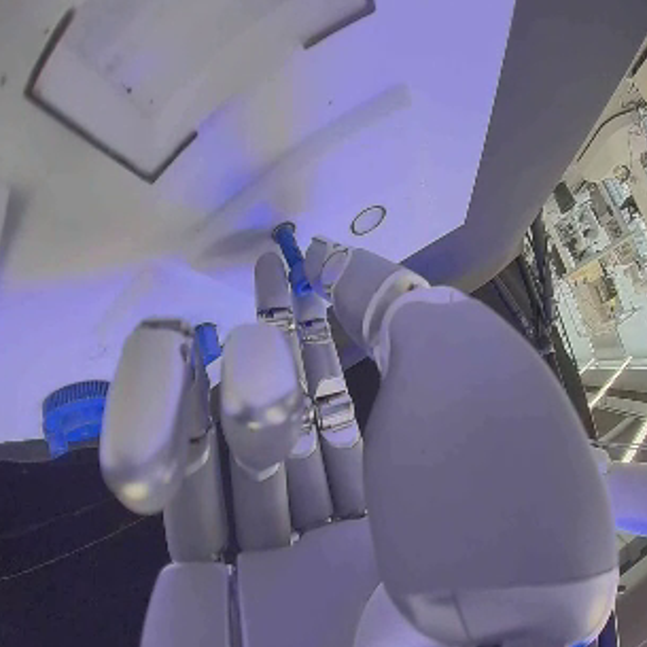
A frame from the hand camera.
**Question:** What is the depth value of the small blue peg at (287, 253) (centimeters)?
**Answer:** 13.3 centimeters

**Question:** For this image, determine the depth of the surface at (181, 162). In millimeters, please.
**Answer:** 88 millimeters

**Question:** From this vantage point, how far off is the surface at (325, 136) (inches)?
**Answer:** 4.1 inches

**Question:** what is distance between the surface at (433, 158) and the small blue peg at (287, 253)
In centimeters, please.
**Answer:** 9.0 centimeters

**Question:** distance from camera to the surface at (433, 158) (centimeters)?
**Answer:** 14.2 centimeters

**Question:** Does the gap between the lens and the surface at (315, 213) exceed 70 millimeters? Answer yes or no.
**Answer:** yes

